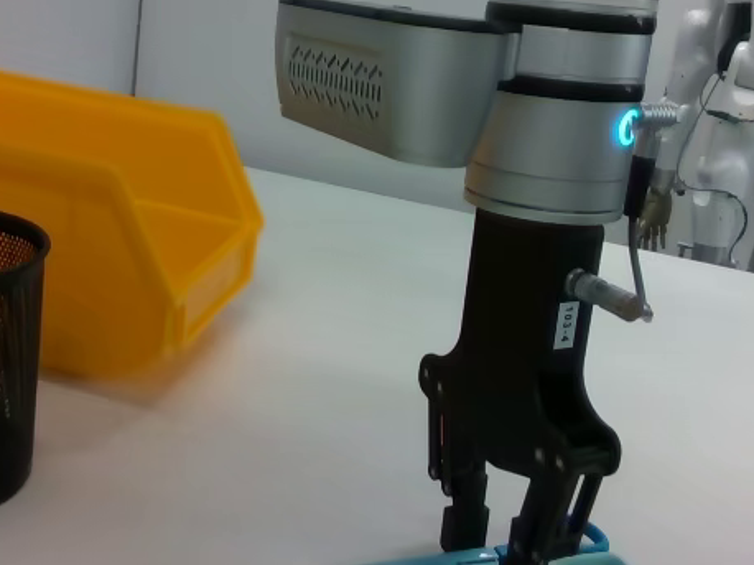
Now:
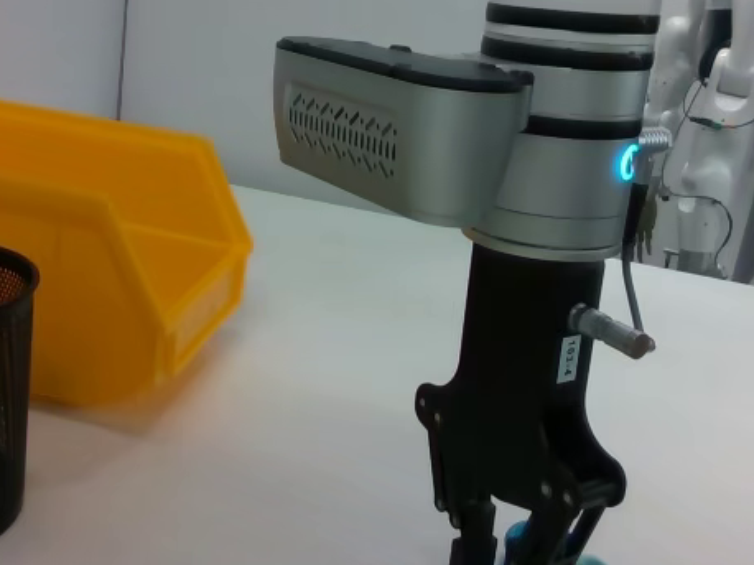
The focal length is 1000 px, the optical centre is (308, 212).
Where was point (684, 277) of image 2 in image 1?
[696, 265]
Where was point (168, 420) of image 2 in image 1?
[177, 393]
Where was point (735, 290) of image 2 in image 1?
[748, 280]
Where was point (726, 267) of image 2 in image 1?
[740, 261]
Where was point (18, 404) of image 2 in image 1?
[28, 369]
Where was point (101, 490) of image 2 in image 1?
[108, 458]
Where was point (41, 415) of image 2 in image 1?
[51, 386]
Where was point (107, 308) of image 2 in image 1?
[118, 280]
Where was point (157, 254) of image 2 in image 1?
[168, 230]
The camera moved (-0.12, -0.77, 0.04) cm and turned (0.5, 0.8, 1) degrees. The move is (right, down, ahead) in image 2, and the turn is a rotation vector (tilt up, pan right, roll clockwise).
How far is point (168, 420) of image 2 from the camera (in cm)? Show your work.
Match in image 1: (177, 393)
Lens distortion: small
Corrected for the turn = (177, 393) rotated by (-0.5, -0.8, -1) degrees = (166, 405)
Shift in y = 405 - 420 = -15 px
Pixels from centre = 405 - 212 = 193 px
Depth = (focal length · move down - pixels from centre · move ahead) / shift = (1000 · (-0.77) - 193 · 0.04) / (-15) = (-770 - 7.72) / (-15) = -777.72 / (-15) = 51.8 cm
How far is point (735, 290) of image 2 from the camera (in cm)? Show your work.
Match in image 1: (748, 280)
Lens distortion: small
Corrected for the turn = (748, 280) rotated by (-0.5, -0.8, -1) degrees = (733, 281)
Shift in y = 281 - 290 = -9 px, too small to triangulate
Estimated depth ≈ 81.5 cm
